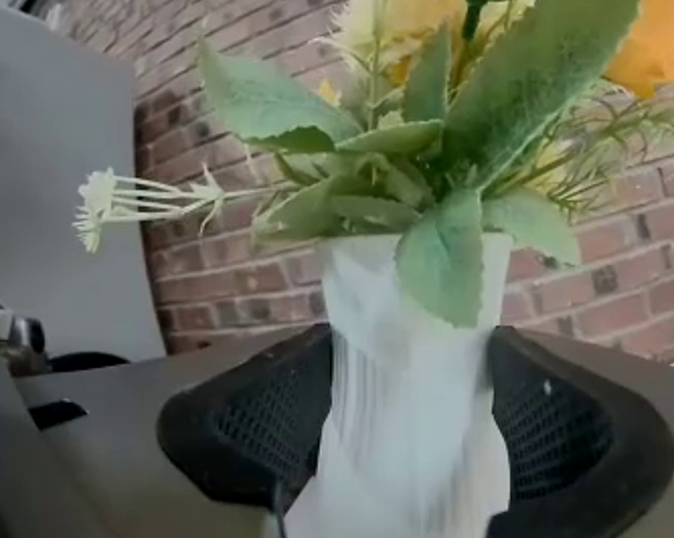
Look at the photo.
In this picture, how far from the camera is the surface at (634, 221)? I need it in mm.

approx. 312 mm

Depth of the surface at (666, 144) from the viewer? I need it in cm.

approx. 26.2 cm

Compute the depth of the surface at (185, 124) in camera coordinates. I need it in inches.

approx. 22.5 in

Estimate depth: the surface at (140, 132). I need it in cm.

approx. 63.3 cm

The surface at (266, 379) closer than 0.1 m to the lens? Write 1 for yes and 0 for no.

1

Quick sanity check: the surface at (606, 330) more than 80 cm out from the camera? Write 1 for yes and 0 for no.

0

